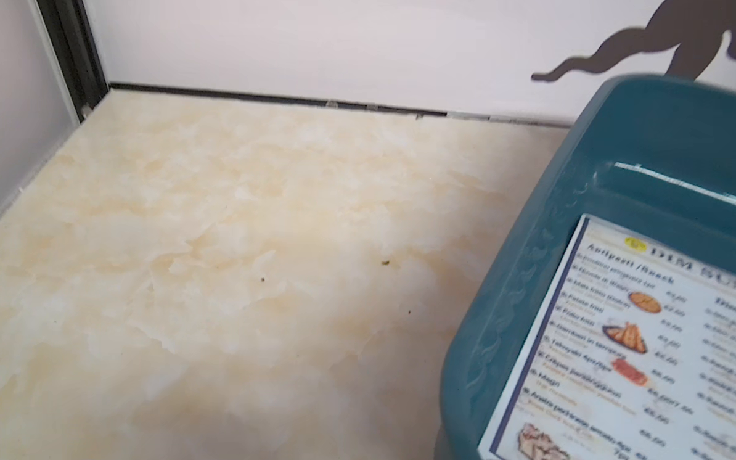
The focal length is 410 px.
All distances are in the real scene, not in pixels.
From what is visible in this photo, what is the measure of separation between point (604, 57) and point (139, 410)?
0.489 m

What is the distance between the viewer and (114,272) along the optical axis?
0.235 metres

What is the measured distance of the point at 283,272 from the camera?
25.9 cm

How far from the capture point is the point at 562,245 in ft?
1.000

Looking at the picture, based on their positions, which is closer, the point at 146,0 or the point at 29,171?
the point at 29,171

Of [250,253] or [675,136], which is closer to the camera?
[250,253]

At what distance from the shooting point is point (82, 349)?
19.6 centimetres

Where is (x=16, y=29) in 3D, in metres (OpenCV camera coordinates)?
(-0.319, -0.172, 0.329)

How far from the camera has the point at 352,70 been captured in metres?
0.444

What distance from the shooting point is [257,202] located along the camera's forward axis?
0.305 metres

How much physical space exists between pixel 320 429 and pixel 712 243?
293 mm

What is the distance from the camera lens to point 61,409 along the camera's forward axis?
0.173m

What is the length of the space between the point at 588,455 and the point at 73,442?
239mm

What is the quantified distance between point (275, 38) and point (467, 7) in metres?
0.181

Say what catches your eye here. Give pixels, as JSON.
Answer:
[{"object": "dark teal tray", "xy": [520, 285]}]

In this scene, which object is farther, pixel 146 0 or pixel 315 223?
pixel 146 0

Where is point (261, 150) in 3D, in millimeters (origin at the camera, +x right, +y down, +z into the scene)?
(-94, -64, 353)

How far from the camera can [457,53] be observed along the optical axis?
17.40 inches
